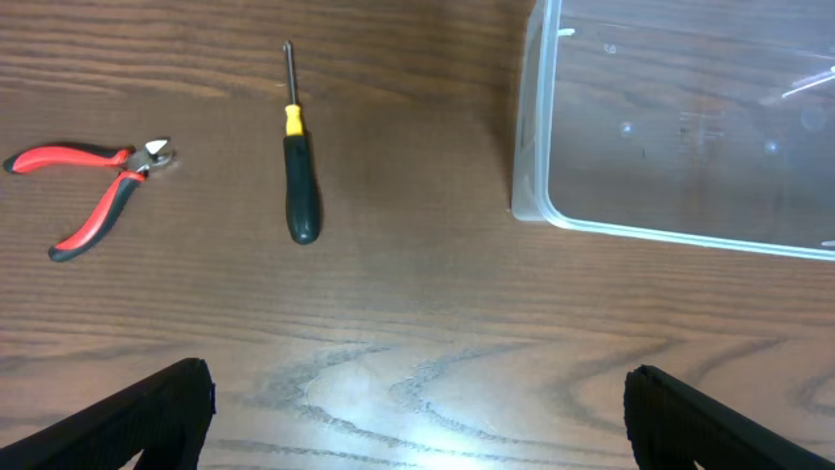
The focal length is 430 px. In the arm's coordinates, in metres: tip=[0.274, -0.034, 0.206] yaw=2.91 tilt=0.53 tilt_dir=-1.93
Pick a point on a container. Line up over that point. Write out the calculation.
Container: pixel (676, 136)
Going straight down, the gripper lands at: (397, 302)
Gap right in the picture ≈ 0.218 m
Gap up in the picture ≈ 0.130 m
Picture right, in the arm's axes = (cos(yaw), sin(yaw)) = (cos(2.91), sin(2.91)) = (-0.973, 0.230)
Picture up, in the arm's axes = (-sin(yaw), cos(yaw)) = (-0.230, -0.973)
Move = gap right × picture right + gap up × picture up = 0.218 × (-0.973, 0.230) + 0.130 × (-0.230, -0.973) = (-0.242, -0.076) m
Target = tip + move = (0.274, -0.034) + (-0.242, -0.076) = (0.032, -0.110) m
Distance to move = √((-0.242)² + (-0.076)²) = 0.254 m
Lined up already (within 0.02 m)? 0.254 ≥ 0.02, so no
